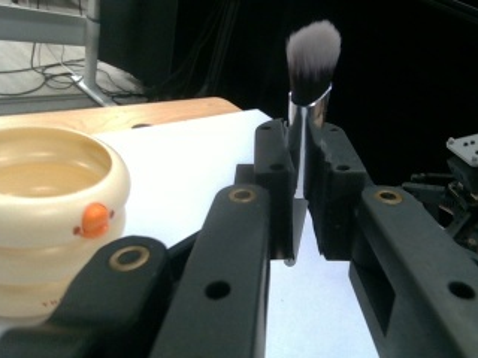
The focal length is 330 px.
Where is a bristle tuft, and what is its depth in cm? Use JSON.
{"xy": [314, 44], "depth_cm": 8.3}
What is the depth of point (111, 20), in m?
1.816
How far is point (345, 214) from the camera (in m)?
0.088
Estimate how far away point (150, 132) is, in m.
0.456
